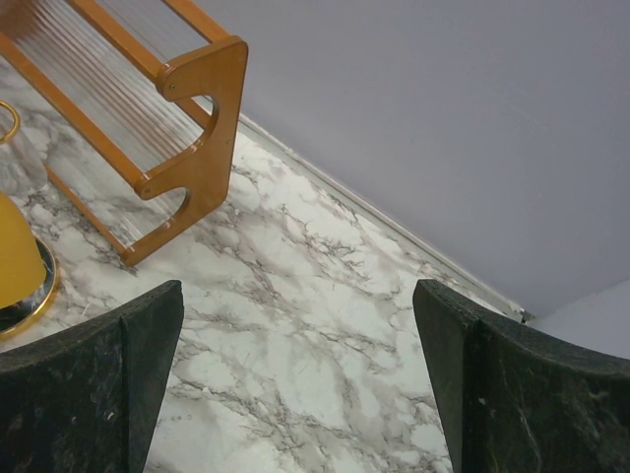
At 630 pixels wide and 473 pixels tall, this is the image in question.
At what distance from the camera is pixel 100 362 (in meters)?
0.09

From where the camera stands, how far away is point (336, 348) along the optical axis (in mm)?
583

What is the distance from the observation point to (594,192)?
1.673 feet

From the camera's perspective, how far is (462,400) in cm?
10.4

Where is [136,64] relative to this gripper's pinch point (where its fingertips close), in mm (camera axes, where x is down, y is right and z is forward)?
(-181, -162, 210)

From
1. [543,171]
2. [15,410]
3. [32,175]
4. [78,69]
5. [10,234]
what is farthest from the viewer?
[78,69]

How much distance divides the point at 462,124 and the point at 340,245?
27.2 centimetres

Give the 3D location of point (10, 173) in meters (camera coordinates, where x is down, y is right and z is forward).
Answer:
(-0.089, -0.426, 0.532)

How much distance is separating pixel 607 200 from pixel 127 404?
0.60m

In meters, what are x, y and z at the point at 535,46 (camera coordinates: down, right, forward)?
(-0.216, 0.246, 0.432)

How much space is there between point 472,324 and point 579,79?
46.7 cm

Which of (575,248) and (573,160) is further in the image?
(575,248)

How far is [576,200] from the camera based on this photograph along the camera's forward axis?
1.739ft

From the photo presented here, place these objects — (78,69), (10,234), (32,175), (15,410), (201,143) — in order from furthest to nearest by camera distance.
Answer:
(78,69)
(32,175)
(201,143)
(10,234)
(15,410)

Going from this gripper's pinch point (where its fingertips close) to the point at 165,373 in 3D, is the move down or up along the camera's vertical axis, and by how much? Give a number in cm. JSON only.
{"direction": "down", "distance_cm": 2.8}

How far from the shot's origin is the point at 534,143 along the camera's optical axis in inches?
19.96

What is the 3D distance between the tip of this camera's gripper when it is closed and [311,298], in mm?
468

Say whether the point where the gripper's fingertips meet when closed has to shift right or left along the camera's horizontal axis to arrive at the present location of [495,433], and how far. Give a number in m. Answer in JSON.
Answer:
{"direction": "right", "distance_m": 0.047}

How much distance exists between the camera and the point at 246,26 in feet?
2.01

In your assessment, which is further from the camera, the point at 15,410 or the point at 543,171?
the point at 543,171

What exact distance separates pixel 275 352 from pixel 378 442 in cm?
19.1

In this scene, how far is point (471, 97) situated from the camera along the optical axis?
20.00 inches

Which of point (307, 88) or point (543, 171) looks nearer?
point (543, 171)

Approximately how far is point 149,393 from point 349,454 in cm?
48.1

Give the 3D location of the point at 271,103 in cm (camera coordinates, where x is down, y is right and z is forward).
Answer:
(-24.3, -8.3, 70.1)

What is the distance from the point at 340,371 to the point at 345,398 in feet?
0.13

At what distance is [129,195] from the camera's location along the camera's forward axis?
60.7 cm
